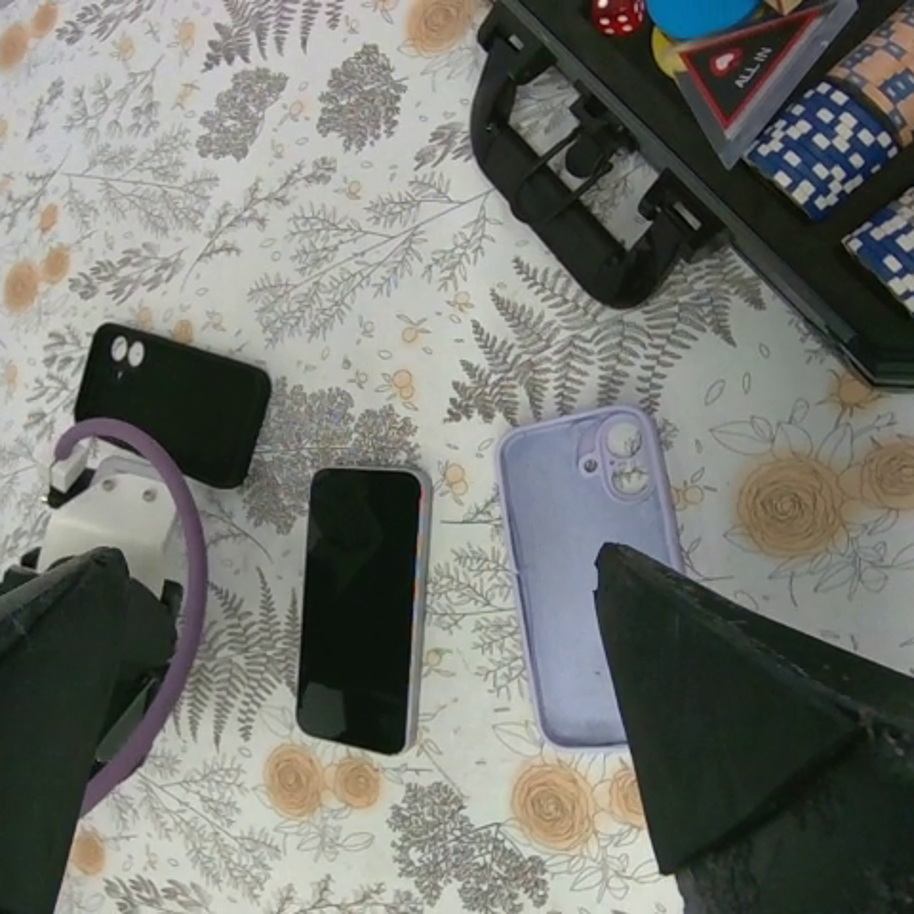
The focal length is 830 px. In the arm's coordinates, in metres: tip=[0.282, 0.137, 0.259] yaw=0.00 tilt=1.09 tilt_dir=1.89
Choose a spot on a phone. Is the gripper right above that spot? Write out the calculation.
Phone: at (370, 503)
Spot straight below the gripper: (661, 567)
Error right in the image ≈ -0.142 m
Error up in the image ≈ 0.035 m
Image right, in the arm's axes = (cos(yaw), sin(yaw)) = (cos(0.00), sin(0.00)) = (1.000, 0.000)
Image up, in the arm's axes = (-sin(yaw), cos(yaw)) = (0.000, 1.000)
Move = error right × image right + error up × image up = -0.142 × (1.000, 0.000) + 0.035 × (0.000, 1.000) = (-0.142, 0.035) m
Goal = tip + move = (0.282, 0.137) + (-0.142, 0.035) = (0.140, 0.172) m
Length of the move = √((-0.142)² + 0.035²) = 0.146 m
Lined up (within 0.02 m)? 0.146 ≥ 0.02, so no
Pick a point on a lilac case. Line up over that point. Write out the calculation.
Lilac case: at (583, 457)
Spot straight below the gripper: (661, 567)
Error right in the image ≈ -0.031 m
Error up in the image ≈ 0.051 m
Image right, in the arm's axes = (cos(yaw), sin(yaw)) = (cos(0.00), sin(0.00)) = (1.000, 0.000)
Image up, in the arm's axes = (-sin(yaw), cos(yaw)) = (0.000, 1.000)
Move = error right × image right + error up × image up = -0.031 × (1.000, 0.000) + 0.051 × (0.000, 1.000) = (-0.031, 0.051) m
Goal = tip + move = (0.282, 0.137) + (-0.031, 0.051) = (0.251, 0.188) m
Length of the move = √((-0.031)² + 0.051²) = 0.060 m
Already lined up (within 0.02 m)? 0.060 ≥ 0.02, so no
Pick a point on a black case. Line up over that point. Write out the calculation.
Black case: at (711, 204)
Spot straight below the gripper: (661, 567)
Error right in the image ≈ 0.037 m
Error up in the image ≈ 0.140 m
Image right, in the arm's axes = (cos(yaw), sin(yaw)) = (cos(0.00), sin(0.00)) = (1.000, 0.000)
Image up, in the arm's axes = (-sin(yaw), cos(yaw)) = (0.000, 1.000)
Move = error right × image right + error up × image up = 0.037 × (1.000, 0.000) + 0.140 × (0.000, 1.000) = (0.037, 0.140) m
Goal = tip + move = (0.282, 0.137) + (0.037, 0.140) = (0.319, 0.277) m
Length of the move = √(0.037² + 0.140²) = 0.145 m
Already lined up (within 0.02 m)? 0.145 ≥ 0.02, so no
